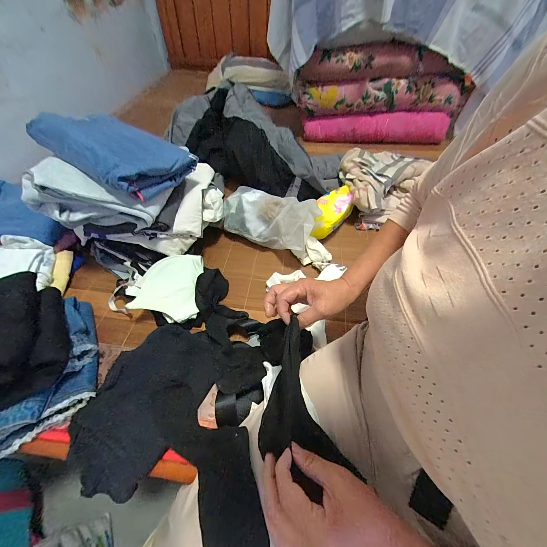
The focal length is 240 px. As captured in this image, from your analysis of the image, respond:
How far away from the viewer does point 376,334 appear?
0.888 ft

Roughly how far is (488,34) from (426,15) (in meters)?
0.209

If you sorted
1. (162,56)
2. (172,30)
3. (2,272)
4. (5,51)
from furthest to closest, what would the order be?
(162,56)
(172,30)
(5,51)
(2,272)

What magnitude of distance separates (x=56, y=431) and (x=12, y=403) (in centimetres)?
8.6

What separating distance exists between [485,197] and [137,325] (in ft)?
2.016

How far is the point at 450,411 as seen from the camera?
0.194 m

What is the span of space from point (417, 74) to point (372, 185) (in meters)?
0.569

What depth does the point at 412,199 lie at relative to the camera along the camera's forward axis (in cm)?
36.3

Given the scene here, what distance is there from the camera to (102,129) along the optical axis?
0.510 m

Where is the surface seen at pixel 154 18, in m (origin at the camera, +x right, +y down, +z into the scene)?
(-0.818, -1.760, 1.674)

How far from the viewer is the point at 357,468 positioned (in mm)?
291

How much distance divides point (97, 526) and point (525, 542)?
967 mm

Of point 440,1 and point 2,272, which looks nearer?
point 2,272

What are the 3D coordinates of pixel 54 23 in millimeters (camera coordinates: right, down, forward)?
(-933, -1067, 1032)

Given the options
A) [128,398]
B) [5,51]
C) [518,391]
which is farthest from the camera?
[5,51]

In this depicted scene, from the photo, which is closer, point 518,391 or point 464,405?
point 518,391

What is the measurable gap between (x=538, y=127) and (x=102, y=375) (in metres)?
0.682

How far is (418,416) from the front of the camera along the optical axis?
0.220 m

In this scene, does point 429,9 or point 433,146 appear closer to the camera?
point 429,9

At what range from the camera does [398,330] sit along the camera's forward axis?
233 mm

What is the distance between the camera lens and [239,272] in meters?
0.650

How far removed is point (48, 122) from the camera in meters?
0.479

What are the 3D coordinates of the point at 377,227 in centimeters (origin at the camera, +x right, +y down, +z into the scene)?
(31.2, -13.7, 72.9)
